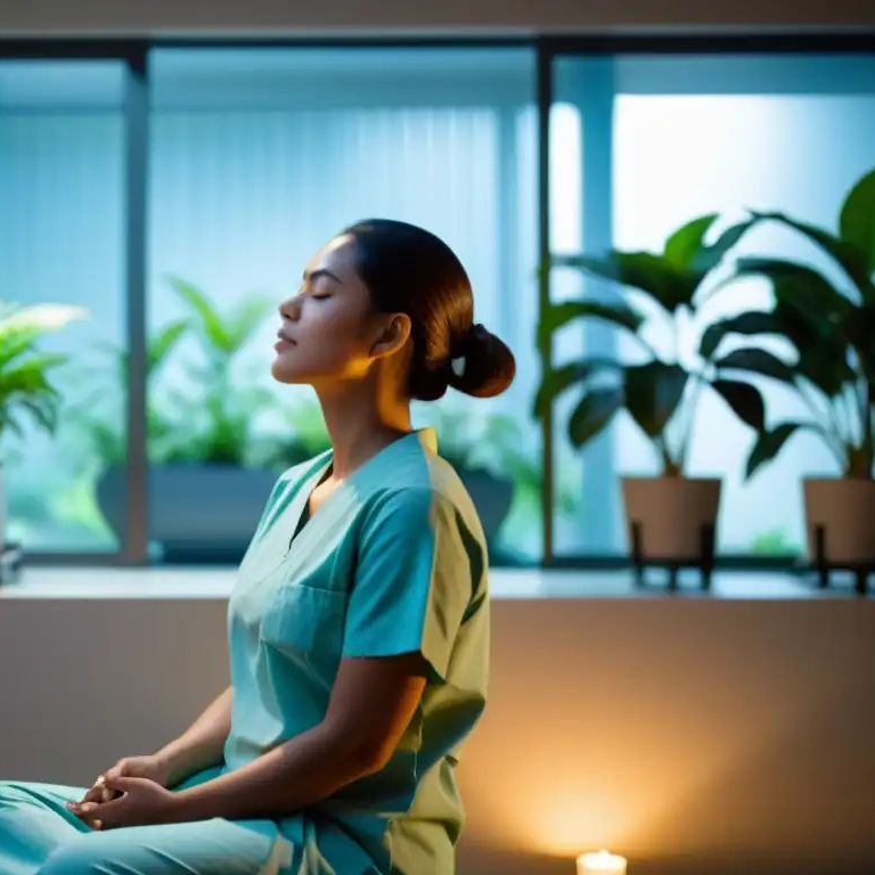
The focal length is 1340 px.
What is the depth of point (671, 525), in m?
2.84
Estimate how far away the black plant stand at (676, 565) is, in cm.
281.2
